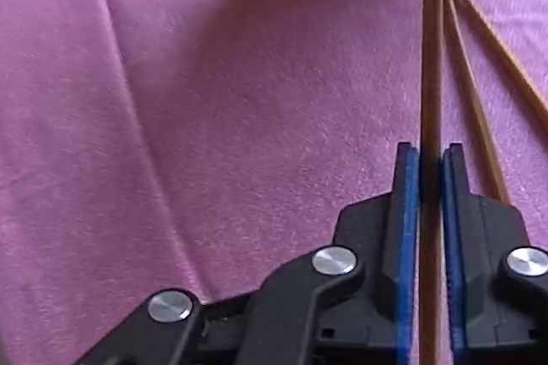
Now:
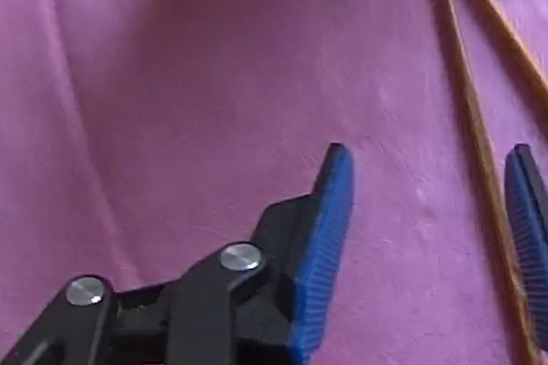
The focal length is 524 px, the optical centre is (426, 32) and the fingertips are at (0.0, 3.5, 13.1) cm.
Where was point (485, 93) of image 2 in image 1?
[486, 99]
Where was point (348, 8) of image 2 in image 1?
[375, 31]
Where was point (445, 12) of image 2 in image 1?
[453, 36]
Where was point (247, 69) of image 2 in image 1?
[291, 78]
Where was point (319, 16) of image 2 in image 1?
[351, 37]
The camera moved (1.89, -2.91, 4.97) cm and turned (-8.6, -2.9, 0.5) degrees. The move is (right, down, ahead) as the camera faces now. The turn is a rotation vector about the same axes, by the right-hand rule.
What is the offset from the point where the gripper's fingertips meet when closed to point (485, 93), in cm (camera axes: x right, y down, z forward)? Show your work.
Same point in image 1: (486, 99)
Lens distortion: small
Corrected for the turn = (486, 99) rotated by (8.6, 2.9, -0.5) degrees = (513, 20)
Disparity in y = 20 - 93 = -73 px
Pixels from centre = 20 - 32 = -12 px
Depth = (focal length × move down - pixels from centre × move ahead) / disparity = (524 × (-2.91) - (-12) × 4.97) / (-73) = (-1524.84 - (-59.64)) / (-73) = -1465.2 / (-73) = 20.1 cm
Right of the camera = (x - centre x) × depth / focal length = (485 - 426) × 20.1 / 524 = 2.3 cm
Down from the camera = (y - centre y) × depth / focal length = (93 - 32) × 20.1 / 524 = 2.3 cm
From the fingertips = (right, down, depth) - fingertips = (2.3, 2.3, 20.1) - (0.0, 3.5, 13.1) = (2.3, -1.2, 7.0) cm
Between the fingers? no
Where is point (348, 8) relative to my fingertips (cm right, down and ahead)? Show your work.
Same point in image 1: (375, 31)
Lens distortion: small
Corrected for the turn = (375, 31) rotated by (8.6, 2.9, -0.5) degrees = (401, -48)
Disparity in y = -48 - 8 = -56 px
Pixels from centre = -48 - 32 = -80 px
Depth = (focal length × move down - pixels from centre × move ahead) / disparity = (524 × (-2.91) - (-80) × 4.97) / (-56) = (-1524.84 - (-397.6)) / (-56) = -1127.24 / (-56) = 20.1 cm
Right of the camera = (x - centre x) × depth / focal length = (348 - 426) × 20.1 / 524 = -3.0 cm
Down from the camera = (y - centre y) × depth / focal length = (8 - 32) × 20.1 / 524 = -0.9 cm
From the fingertips = (right, down, depth) - fingertips = (-3.0, -0.9, 20.1) - (0.0, 3.5, 13.1) = (-3.0, -4.4, 7.0) cm
Between the fingers? no
